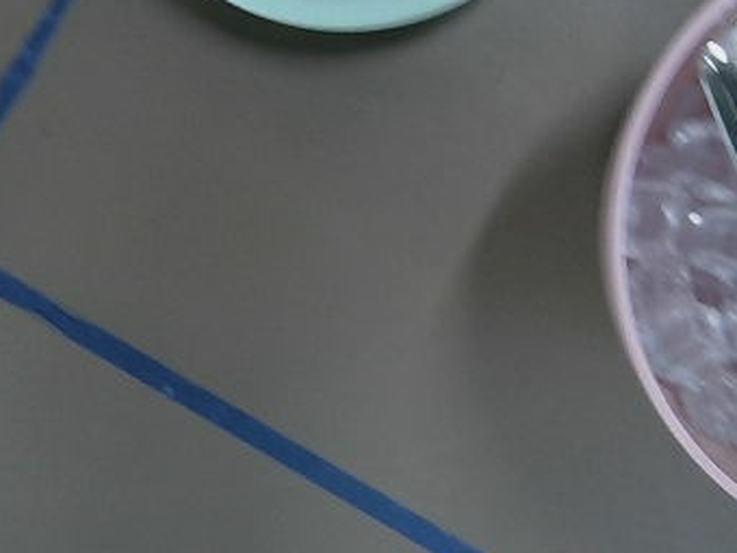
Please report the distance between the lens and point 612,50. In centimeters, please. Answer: 38.8
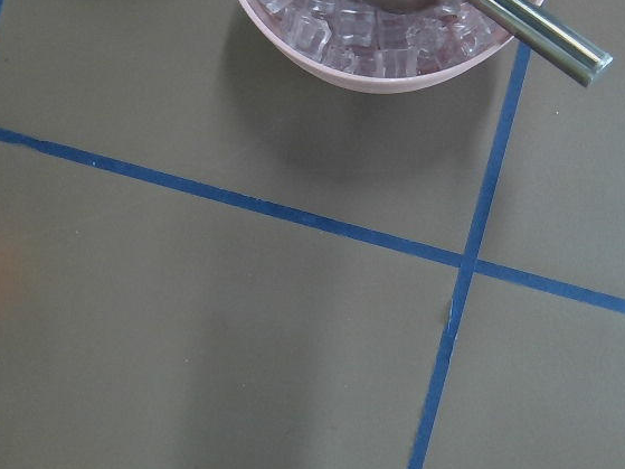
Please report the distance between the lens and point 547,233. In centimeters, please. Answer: 37.0
